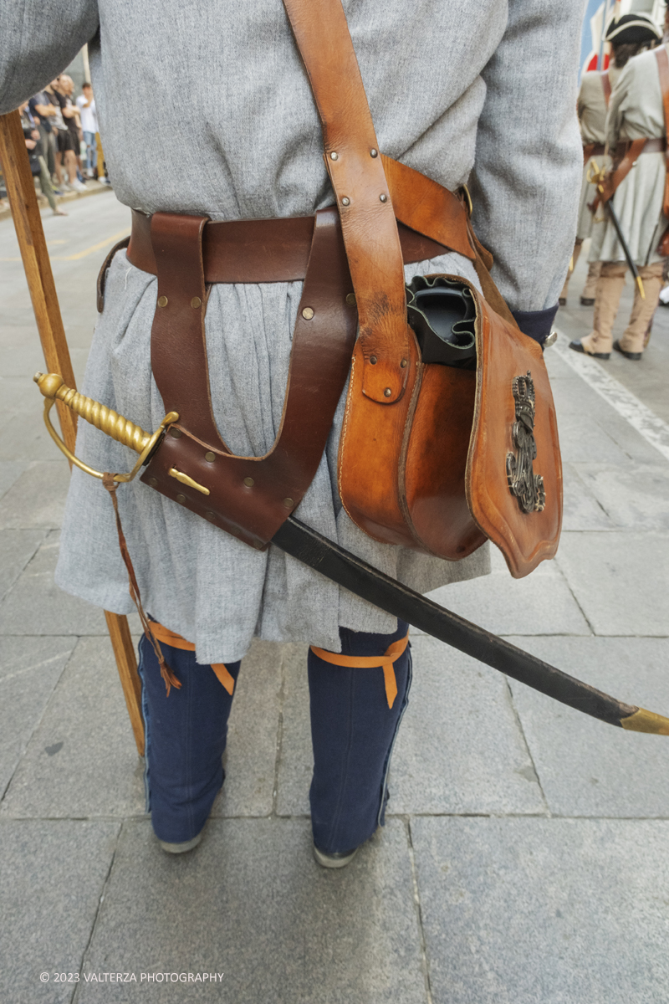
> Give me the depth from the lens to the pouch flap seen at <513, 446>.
845 mm
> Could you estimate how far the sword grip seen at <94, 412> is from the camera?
929 mm
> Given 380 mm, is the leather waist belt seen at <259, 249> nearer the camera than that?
No
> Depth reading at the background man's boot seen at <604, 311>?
3677 mm
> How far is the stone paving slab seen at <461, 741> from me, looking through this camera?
1498 mm
